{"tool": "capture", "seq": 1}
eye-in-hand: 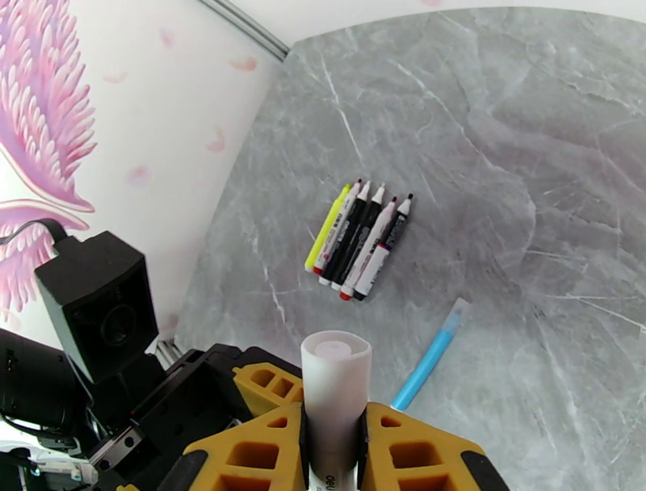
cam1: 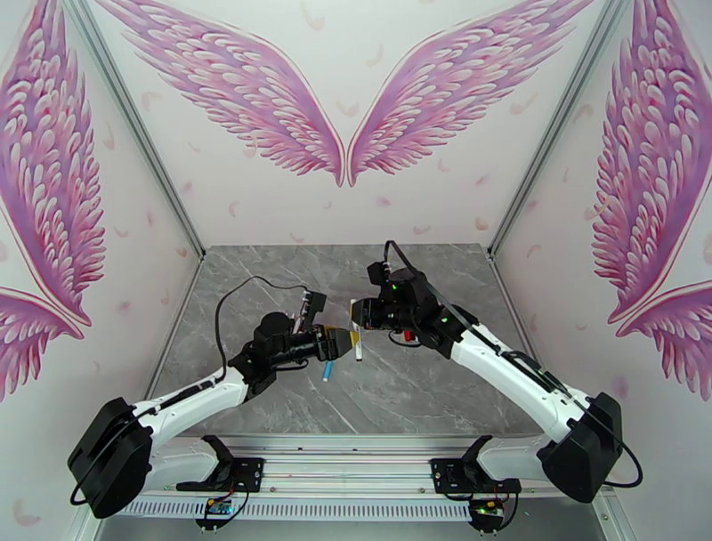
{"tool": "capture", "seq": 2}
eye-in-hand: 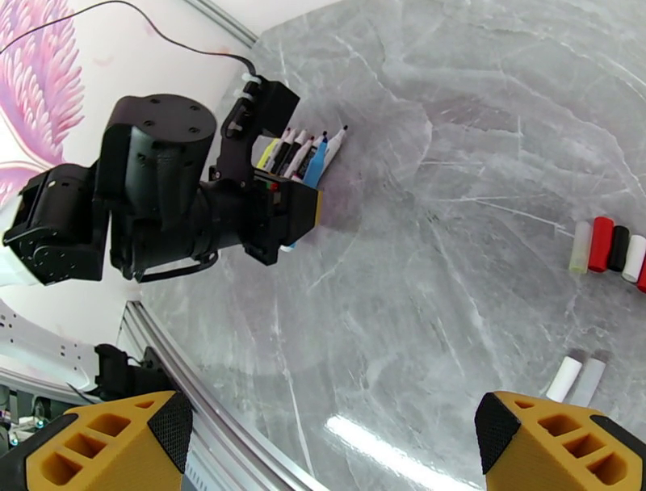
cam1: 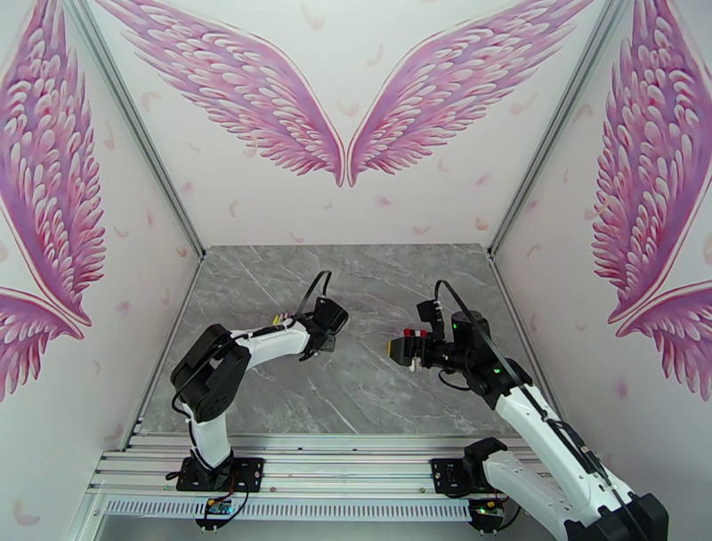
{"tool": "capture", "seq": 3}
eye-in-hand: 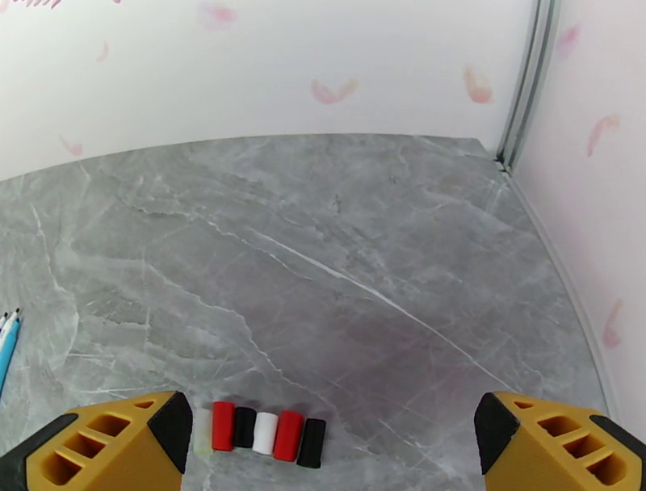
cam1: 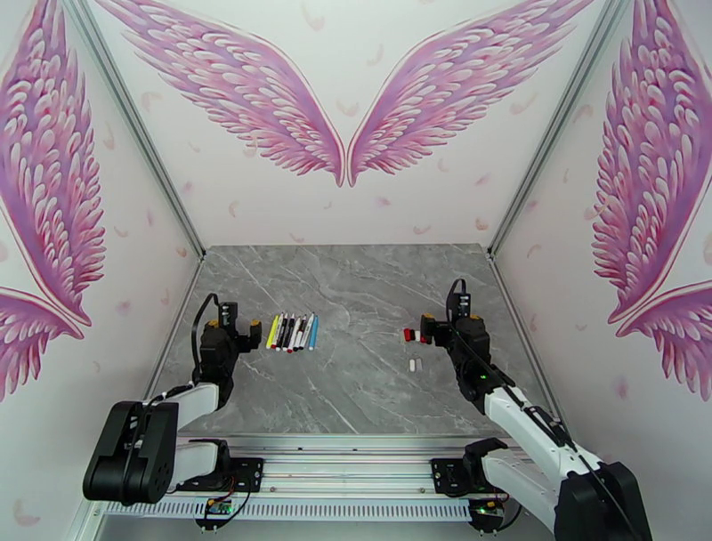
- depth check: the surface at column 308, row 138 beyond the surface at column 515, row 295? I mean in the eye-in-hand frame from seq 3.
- Yes.
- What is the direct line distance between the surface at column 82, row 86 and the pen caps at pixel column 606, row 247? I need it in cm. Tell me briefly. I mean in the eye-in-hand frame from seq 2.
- Looks like 87.5 centimeters.
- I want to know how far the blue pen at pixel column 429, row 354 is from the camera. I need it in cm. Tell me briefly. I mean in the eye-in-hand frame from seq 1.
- Depth: 30.7 centimeters.
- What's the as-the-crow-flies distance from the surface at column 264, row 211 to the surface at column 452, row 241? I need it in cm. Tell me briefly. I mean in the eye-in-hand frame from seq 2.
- Looks like 15.7 centimeters.
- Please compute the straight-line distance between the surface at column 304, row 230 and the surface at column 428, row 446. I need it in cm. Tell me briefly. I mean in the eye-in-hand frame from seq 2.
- Best guess: 22.0 centimeters.
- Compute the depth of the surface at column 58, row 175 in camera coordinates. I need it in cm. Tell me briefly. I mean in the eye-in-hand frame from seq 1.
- About 45.0 centimeters from the camera.
